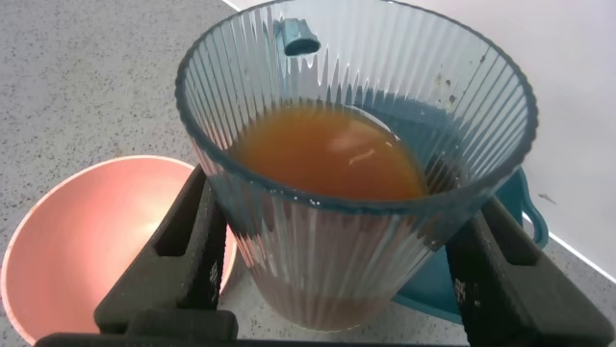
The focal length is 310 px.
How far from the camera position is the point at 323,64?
130mm

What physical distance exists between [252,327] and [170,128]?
234 mm

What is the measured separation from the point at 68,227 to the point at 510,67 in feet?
0.966

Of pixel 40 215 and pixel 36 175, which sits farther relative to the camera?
pixel 36 175

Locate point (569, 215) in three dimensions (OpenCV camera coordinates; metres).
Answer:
(0.301, 0.044, 0.353)

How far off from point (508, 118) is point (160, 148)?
33.8cm

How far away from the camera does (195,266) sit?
7.6 cm

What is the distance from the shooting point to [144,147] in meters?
0.341

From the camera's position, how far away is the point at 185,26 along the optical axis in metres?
0.458

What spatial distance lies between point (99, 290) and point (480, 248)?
0.904 ft

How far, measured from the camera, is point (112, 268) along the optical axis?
258 millimetres

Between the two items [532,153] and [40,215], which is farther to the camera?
[532,153]

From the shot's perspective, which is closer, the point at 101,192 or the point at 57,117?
the point at 101,192

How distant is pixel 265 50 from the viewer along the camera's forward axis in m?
0.117

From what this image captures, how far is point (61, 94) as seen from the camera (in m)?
0.355

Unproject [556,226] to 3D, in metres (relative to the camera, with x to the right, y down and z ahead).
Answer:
(0.299, 0.058, 0.369)

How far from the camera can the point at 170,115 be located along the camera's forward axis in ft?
1.213

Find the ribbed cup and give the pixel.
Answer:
(351, 165)
